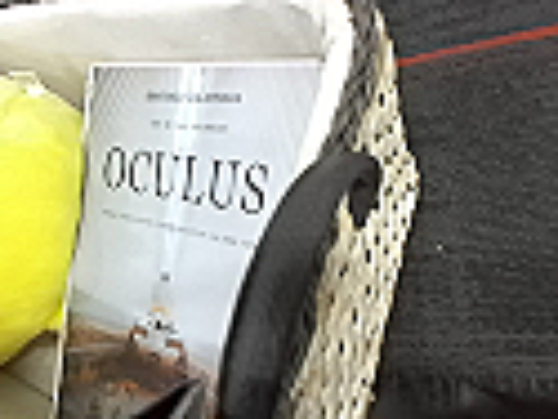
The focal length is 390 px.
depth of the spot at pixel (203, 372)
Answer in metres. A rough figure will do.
~0.21 metres
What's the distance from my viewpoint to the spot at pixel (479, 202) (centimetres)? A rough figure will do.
~29 centimetres
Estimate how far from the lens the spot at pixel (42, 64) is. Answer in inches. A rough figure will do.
~11 inches
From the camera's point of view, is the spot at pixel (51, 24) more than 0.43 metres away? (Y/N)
N
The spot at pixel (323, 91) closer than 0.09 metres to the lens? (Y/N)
N
